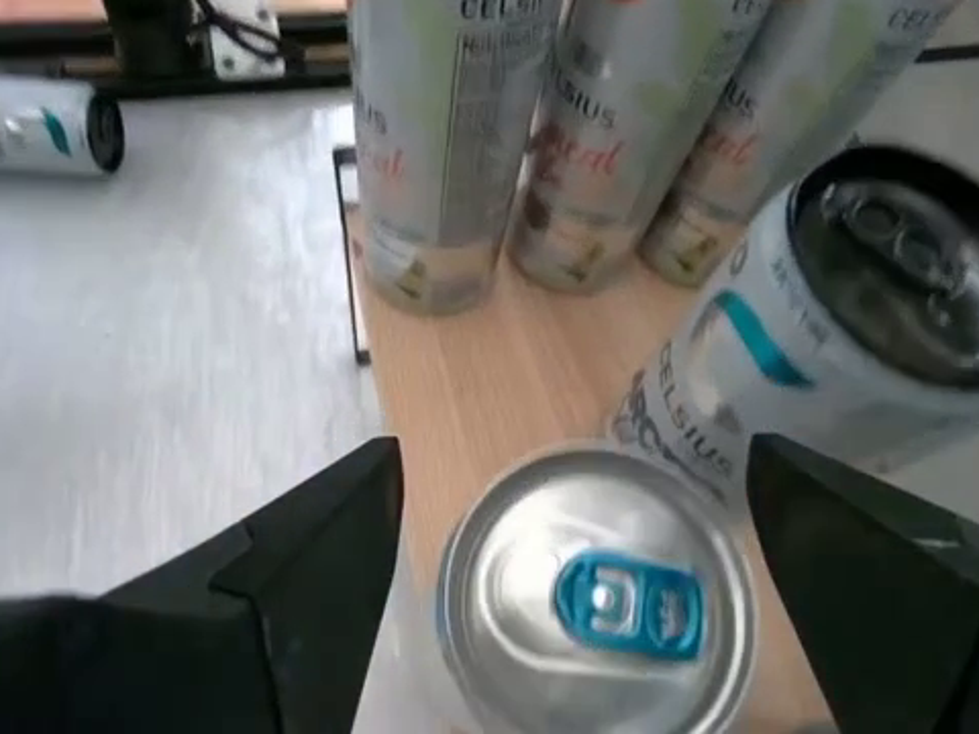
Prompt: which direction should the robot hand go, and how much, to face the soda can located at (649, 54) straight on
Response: Right 2.8 centimeters and up 7.2 centimeters.

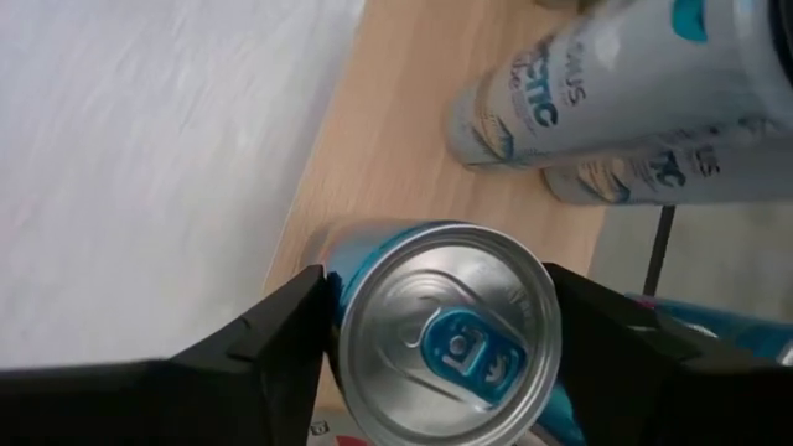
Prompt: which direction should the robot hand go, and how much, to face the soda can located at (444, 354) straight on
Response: Right 0.0 centimeters and down 0.1 centimeters.

